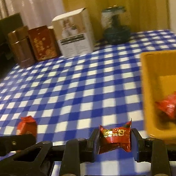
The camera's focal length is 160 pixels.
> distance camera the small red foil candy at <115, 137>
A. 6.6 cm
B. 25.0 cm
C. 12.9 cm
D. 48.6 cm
C
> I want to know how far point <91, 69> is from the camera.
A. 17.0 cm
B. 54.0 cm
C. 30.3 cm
B
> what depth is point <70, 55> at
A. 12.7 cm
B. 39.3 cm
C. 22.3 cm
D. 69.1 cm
D
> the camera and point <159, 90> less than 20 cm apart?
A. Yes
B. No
B
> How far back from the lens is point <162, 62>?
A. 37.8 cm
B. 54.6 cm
A
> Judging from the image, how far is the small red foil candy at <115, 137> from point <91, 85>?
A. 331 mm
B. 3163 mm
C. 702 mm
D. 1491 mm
A
